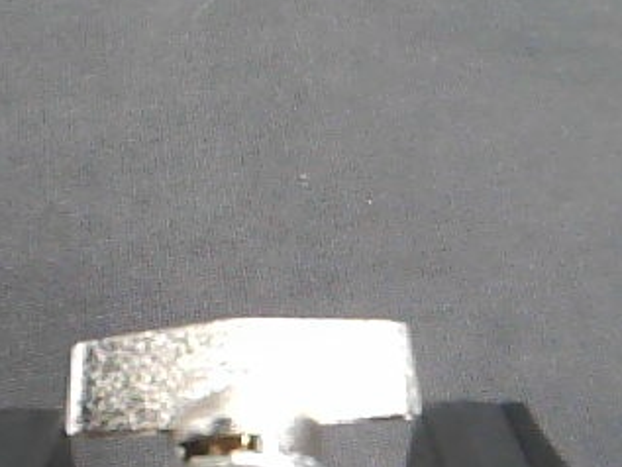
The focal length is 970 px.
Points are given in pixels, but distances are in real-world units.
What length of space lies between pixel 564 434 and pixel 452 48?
0.24 meters

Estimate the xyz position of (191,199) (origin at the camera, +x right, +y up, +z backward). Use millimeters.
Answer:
(-64, 18, -517)

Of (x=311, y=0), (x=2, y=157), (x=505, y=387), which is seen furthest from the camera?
(x=311, y=0)

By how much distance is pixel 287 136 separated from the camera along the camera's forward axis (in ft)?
1.77

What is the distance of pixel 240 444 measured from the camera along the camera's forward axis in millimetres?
115

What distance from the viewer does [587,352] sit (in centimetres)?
47.6

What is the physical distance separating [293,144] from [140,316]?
0.433 feet

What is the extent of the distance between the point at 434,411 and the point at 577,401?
37.5 centimetres

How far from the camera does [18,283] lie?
1.600 feet

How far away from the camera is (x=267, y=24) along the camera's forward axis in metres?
0.58

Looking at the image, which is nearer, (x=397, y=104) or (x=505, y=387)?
(x=505, y=387)

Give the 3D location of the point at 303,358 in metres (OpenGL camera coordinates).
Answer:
(-0.001, -0.016, -0.129)

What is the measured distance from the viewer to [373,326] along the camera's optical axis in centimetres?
13.7

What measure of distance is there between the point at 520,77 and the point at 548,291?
13.8 cm

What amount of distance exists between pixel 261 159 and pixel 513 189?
13.5cm

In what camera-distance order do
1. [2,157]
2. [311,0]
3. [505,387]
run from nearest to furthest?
1. [505,387]
2. [2,157]
3. [311,0]

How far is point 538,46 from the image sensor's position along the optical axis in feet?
1.90

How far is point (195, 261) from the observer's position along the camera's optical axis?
0.50 m

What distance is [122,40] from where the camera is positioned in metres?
0.58

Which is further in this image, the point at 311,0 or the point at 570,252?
the point at 311,0

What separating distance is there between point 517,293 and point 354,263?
8.1cm

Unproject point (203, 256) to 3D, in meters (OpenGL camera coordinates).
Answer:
(-0.056, -0.012, -0.499)

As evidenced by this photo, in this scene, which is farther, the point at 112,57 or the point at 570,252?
the point at 112,57
